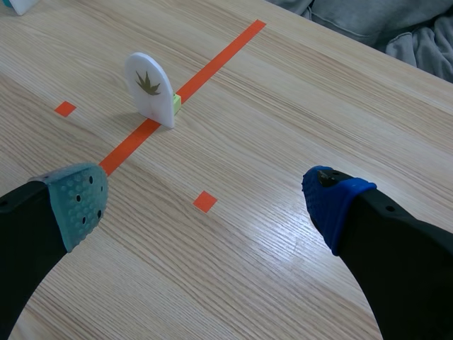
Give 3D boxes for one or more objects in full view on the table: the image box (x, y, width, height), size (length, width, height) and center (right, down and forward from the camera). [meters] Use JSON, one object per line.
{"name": "white rounded plastic plaque", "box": [125, 52, 50, 76], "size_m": [0.056, 0.017, 0.089], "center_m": [-0.087, -0.086, 0.320]}

